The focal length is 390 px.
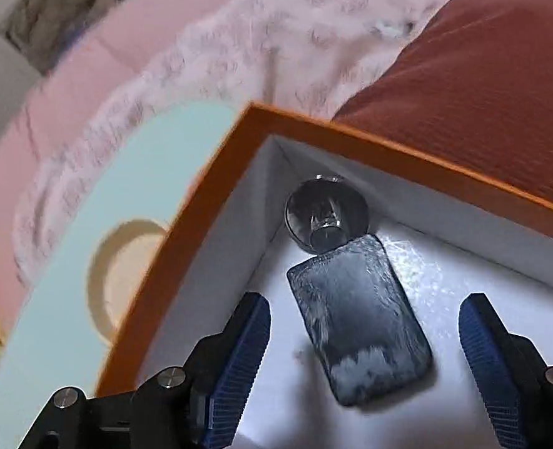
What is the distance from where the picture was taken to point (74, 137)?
54.7cm

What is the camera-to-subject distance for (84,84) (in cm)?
59.9

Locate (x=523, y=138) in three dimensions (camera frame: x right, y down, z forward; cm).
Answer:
(9.3, -3.3, 12.2)

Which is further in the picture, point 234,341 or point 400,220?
point 400,220

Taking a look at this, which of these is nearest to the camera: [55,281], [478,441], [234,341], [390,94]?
[234,341]

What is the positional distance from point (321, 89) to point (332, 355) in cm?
27.5

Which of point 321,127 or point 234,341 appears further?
point 321,127

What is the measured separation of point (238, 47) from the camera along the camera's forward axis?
0.352 meters

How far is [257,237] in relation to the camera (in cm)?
16.8

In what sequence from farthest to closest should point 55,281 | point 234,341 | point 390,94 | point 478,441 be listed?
point 55,281, point 390,94, point 478,441, point 234,341

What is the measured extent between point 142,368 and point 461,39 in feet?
0.663

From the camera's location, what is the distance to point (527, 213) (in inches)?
3.69

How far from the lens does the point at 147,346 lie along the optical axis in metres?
0.133

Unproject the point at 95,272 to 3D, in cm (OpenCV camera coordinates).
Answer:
(-11.7, 3.1, 22.6)

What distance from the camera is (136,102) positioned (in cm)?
34.6

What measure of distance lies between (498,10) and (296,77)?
21.9 cm

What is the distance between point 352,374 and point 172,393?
7.8 centimetres

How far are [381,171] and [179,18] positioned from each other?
57.8 cm

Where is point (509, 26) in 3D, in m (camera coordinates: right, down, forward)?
(0.106, -0.094, 0.139)

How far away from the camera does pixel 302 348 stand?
0.161 m

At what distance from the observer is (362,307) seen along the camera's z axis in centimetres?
13.7

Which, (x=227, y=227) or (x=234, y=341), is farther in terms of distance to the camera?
(x=227, y=227)

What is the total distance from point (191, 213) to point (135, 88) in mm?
281
